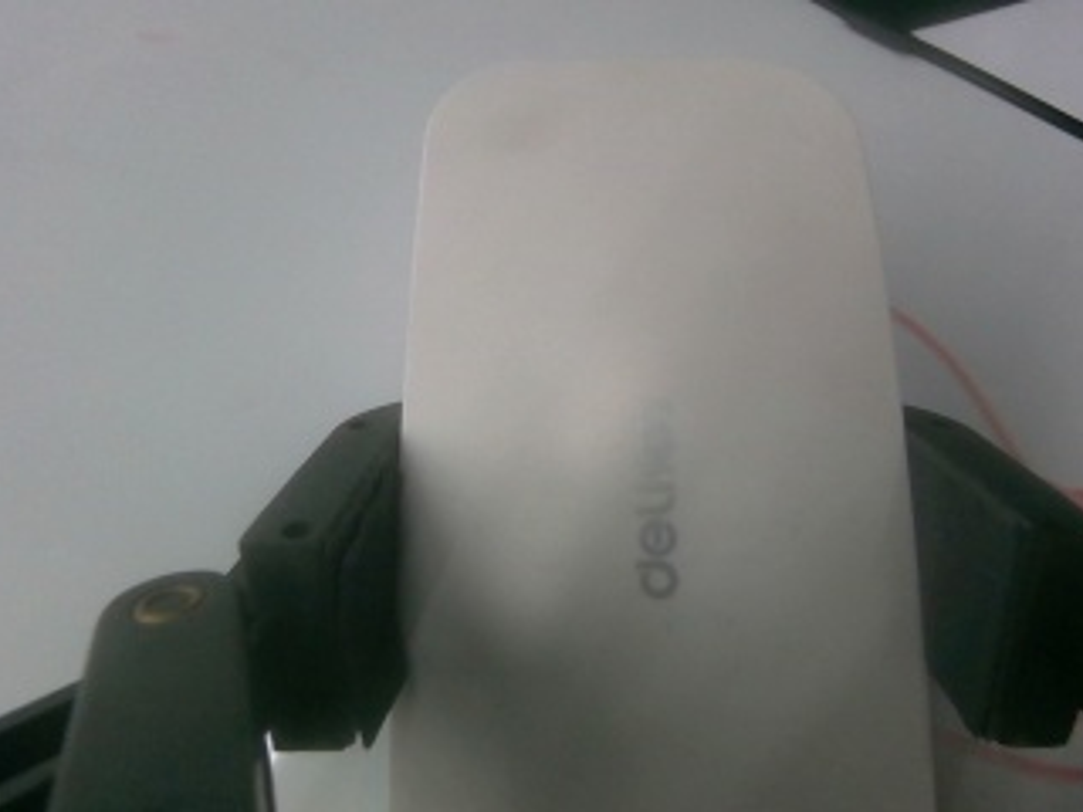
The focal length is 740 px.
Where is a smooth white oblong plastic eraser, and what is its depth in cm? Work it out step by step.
Pixel: (665, 610)
Edge pixels: (404, 436), (901, 436)
Span in the image = 901 - 404 = 497 px
True span ≈ 5.7 cm
Distance from the camera = focal length · true span / span in the image = 740 · 5.7 / 497 = 8.5 cm
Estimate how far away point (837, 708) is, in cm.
7.6
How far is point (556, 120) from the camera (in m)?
0.096
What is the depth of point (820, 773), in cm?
7.5
